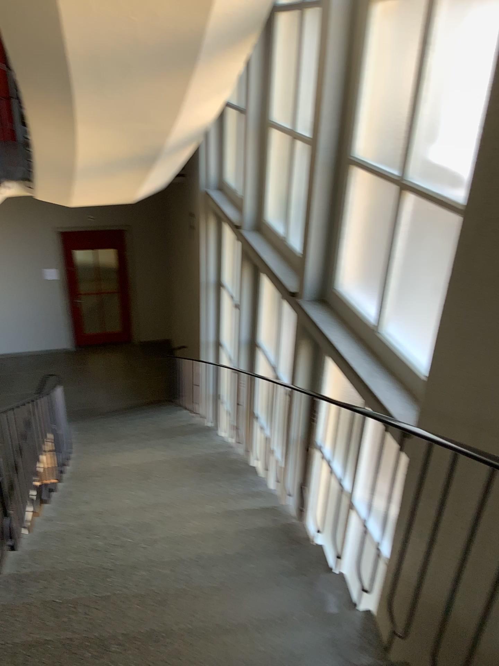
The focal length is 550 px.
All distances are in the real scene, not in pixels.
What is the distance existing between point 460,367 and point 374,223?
4.80 feet

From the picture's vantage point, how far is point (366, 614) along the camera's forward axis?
2168mm

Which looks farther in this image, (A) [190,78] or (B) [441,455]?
(A) [190,78]

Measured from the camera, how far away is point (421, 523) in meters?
2.42

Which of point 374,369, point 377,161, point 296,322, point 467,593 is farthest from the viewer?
point 296,322

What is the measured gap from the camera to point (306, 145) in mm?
3389

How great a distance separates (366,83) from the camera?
3199mm

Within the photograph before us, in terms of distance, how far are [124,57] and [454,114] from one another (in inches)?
82.0

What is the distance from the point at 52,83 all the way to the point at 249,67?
1.53 metres

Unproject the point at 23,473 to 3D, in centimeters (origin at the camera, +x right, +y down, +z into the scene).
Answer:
(-129, 84, 314)

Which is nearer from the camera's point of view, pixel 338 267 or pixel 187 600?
pixel 187 600

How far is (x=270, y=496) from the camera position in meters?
3.82

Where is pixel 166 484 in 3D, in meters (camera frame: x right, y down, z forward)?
(-0.61, 1.17, 4.07)

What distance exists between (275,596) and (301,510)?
1.25m

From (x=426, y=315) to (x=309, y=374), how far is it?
138cm

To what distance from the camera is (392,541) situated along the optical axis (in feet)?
8.33

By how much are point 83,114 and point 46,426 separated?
2.26 m

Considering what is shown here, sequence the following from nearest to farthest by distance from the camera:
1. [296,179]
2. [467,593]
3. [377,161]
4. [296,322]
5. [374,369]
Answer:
[467,593], [374,369], [377,161], [296,179], [296,322]

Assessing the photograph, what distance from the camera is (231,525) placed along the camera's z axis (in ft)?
10.6

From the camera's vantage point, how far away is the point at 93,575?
261cm

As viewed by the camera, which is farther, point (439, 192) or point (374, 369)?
point (374, 369)

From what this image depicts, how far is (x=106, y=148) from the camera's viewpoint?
4.75 meters

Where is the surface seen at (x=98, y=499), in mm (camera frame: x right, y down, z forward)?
(-1009, 1170, 3707)
